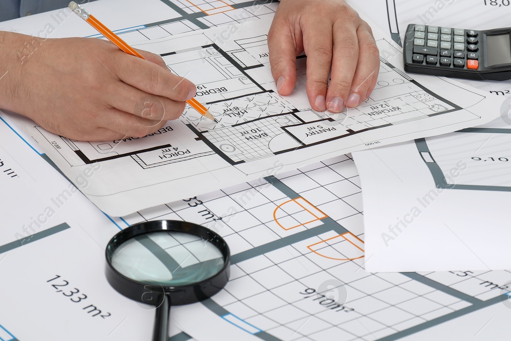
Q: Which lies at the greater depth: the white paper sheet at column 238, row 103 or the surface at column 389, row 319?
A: The white paper sheet at column 238, row 103
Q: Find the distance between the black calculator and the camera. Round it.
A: 0.88 metres
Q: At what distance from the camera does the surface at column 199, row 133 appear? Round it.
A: 0.77 metres
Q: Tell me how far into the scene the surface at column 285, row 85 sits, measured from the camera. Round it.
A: 0.82 metres
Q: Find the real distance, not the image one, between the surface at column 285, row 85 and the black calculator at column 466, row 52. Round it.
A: 0.20 metres
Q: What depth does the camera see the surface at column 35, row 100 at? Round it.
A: 0.75 metres
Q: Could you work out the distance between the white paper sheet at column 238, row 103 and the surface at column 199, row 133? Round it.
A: 0.06 metres
